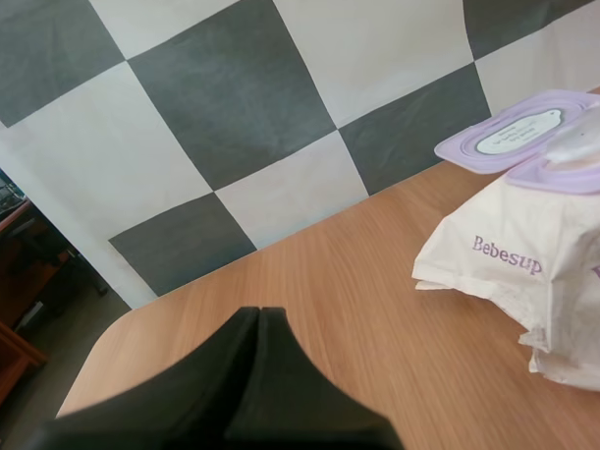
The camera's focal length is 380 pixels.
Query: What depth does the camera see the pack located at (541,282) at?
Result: about 7.2 in
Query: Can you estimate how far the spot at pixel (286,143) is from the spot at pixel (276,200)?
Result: about 2.7 in
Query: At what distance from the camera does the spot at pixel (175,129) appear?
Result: about 15.4 in
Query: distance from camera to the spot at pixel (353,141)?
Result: about 16.3 in
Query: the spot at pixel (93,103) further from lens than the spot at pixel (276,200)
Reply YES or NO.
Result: NO
